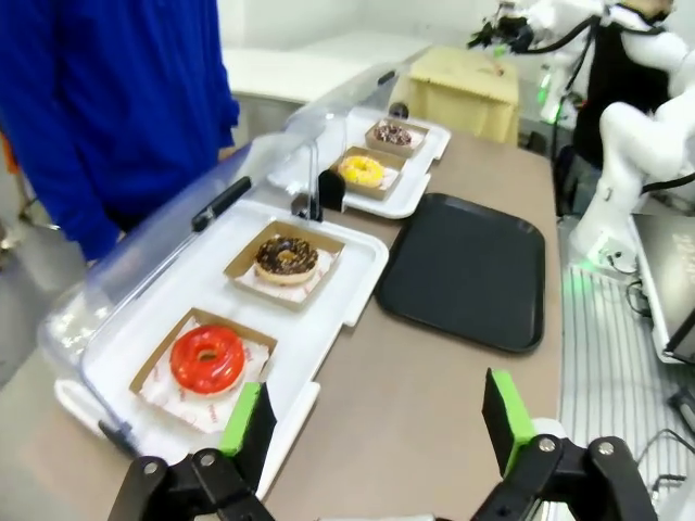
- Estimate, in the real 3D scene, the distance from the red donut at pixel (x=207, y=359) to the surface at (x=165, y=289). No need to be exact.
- About 173 mm.
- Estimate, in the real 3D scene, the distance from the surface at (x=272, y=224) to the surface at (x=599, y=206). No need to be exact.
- About 782 mm.
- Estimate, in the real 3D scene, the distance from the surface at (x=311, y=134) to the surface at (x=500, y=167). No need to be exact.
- About 571 mm.
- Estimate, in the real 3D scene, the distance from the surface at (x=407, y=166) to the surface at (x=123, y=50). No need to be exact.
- About 633 mm.
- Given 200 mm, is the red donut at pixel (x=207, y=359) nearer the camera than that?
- No.
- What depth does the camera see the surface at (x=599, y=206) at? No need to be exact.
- About 833 mm.
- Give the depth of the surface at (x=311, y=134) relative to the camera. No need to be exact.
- About 570 mm.
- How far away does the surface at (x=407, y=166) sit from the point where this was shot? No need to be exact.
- About 869 mm.
